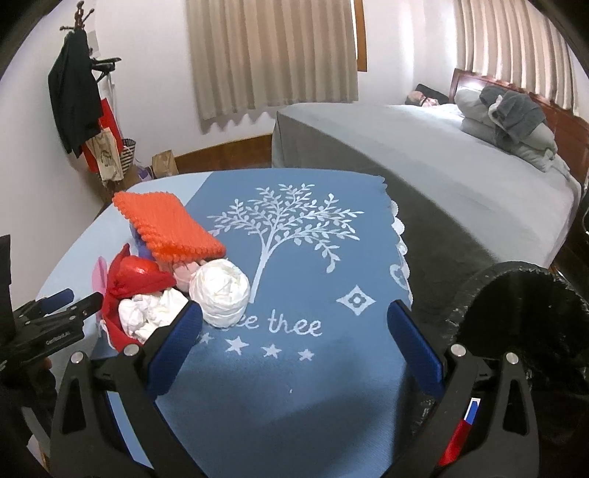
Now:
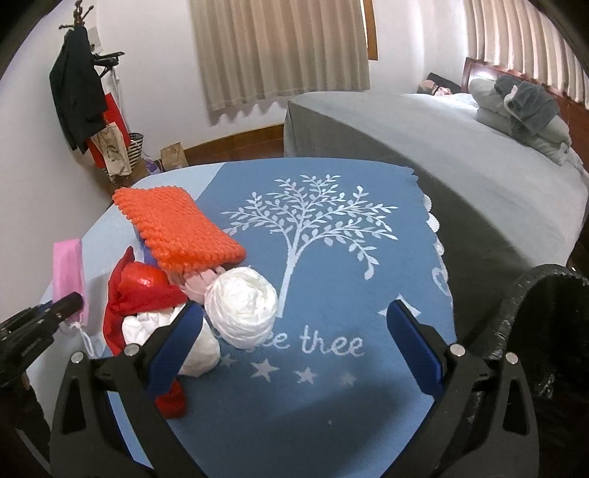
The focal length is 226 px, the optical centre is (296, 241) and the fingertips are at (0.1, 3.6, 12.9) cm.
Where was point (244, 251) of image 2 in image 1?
[224, 248]
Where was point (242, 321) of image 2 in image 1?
[218, 300]
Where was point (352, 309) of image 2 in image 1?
[313, 297]
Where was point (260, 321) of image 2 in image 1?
[233, 302]
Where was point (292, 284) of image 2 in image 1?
[264, 276]
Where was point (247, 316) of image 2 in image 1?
[222, 297]
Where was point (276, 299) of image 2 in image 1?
[248, 286]
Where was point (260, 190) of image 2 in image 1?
[242, 197]
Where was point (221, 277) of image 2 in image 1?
[203, 266]
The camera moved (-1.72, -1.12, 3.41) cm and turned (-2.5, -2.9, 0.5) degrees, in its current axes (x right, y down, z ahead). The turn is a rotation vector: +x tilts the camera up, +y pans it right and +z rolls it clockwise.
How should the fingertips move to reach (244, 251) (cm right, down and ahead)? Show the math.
Match in image 1: (224, 248)
Lens distortion: small
With the camera's turn undone = (224, 248) rotated by (2.5, 2.9, -0.5) degrees = (236, 239)
Disparity in y = 239 - 251 = -12 px
Pixels from centre = 239 - 241 = -2 px
Depth = (focal length * move down - pixels from centre * move ahead) / disparity = (226 * (-1.12) - (-2) * 3.41) / (-12) = (-253.12 - (-6.82)) / (-12) = -246.3 / (-12) = 20.5 cm
Right of the camera = (x - centre x) * depth / focal length = (244 - 296) * 20.5 / 226 = -4.7 cm
Down from the camera = (y - centre y) * depth / focal length = (251 - 241) * 20.5 / 226 = 0.9 cm
From the fingertips = (right, down, depth) - fingertips = (-4.7, 0.9, 20.5) - (0.1, 3.6, 12.9) = (-4.8, -2.7, 7.6) cm
Would the fingertips close on that exact spot? no
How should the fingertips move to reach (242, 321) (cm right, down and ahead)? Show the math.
Match in image 1: (218, 300)
Lens distortion: small
With the camera's turn undone = (218, 300) rotated by (2.5, 2.9, -0.5) degrees = (232, 289)
Disparity in y = 289 - 321 = -32 px
Pixels from centre = 289 - 241 = 48 px
Depth = (focal length * move down - pixels from centre * move ahead) / disparity = (226 * (-1.12) - 48 * 3.41) / (-32) = (-253.12 - 163.68) / (-32) = -416.8 / (-32) = 13.0 cm
Right of the camera ~ -3.3 cm
Down from the camera ~ 4.9 cm
From the fingertips = (right, down, depth) - fingertips = (-3.3, 4.9, 13.0) - (0.1, 3.6, 12.9) = (-3.4, 1.3, 0.1) cm
Would the fingertips close on that exact spot? maybe
